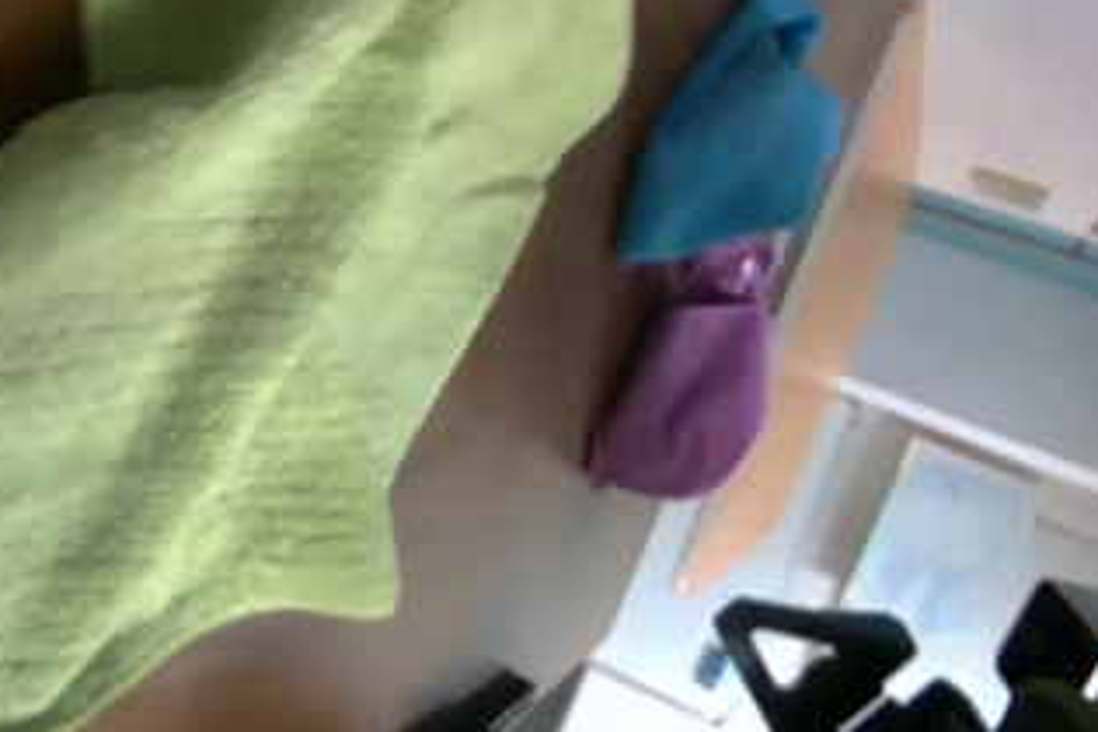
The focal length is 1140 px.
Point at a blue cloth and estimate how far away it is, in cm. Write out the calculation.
Position in the image: (747, 137)
Opposite edges: (669, 101), (819, 176)
Span in pixels = √((819 − 669)² + (176 − 101)²) = 168 px
Actual span ≈ 8.5 cm
Depth = focal length × actual span ÷ span in pixels = 1140 × 8.5 ÷ 168 = 57.7 cm
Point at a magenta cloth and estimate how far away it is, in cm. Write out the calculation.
Position in the image: (677, 437)
Opposite edges: (643, 345), (763, 391)
Span in pixels = √((763 − 643)² + (391 − 345)²) = 129 px
Actual span ≈ 8.2 cm
Depth = focal length × actual span ÷ span in pixels = 1140 × 8.2 ÷ 129 = 72.5 cm
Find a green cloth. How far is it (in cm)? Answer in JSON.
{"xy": [144, 399], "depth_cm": 26.8}
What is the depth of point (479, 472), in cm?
54.1
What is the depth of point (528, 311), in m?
0.512
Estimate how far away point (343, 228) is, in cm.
28.5
